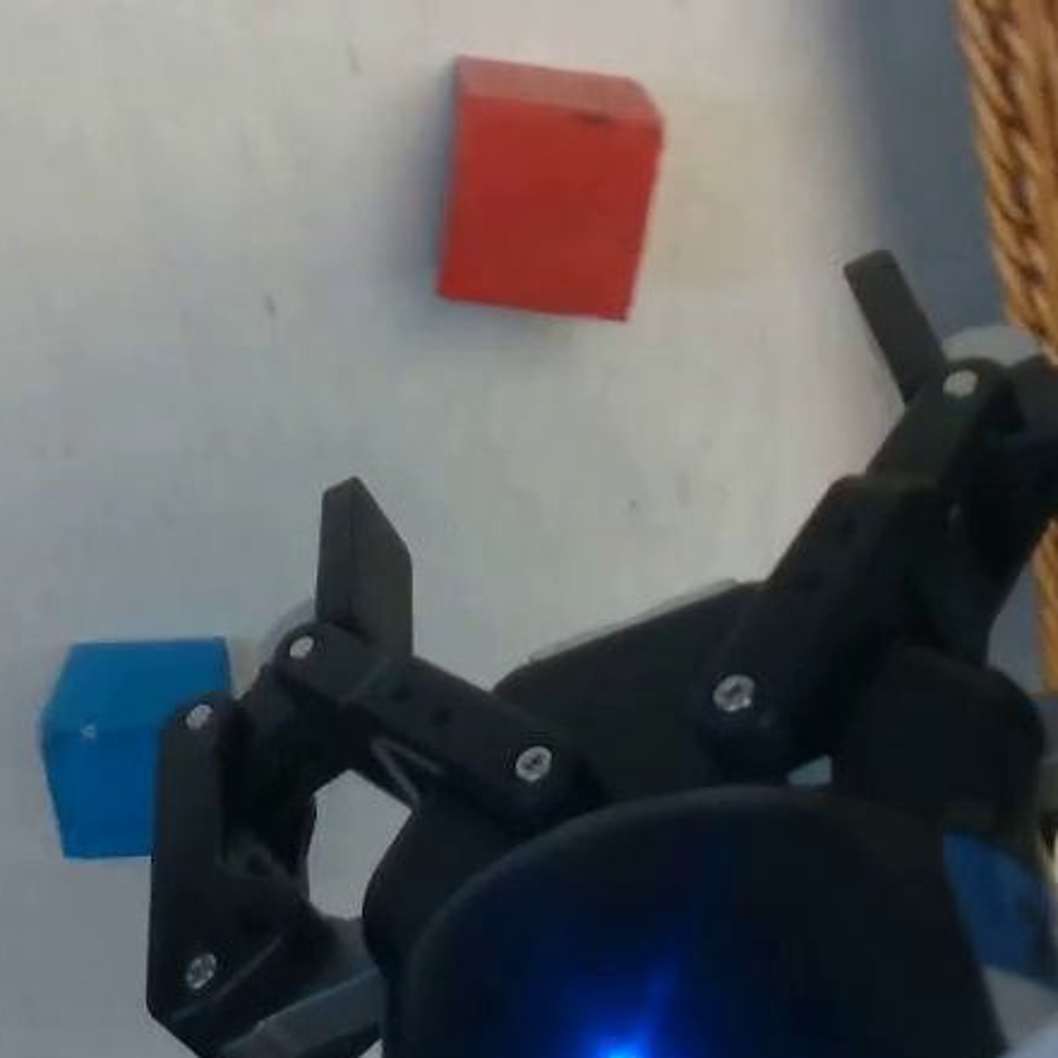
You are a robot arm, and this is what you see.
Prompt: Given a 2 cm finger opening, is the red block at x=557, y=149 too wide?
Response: yes

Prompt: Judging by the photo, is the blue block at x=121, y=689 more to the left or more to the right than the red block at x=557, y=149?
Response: left

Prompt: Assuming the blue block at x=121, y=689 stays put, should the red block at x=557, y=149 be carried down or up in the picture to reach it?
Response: down

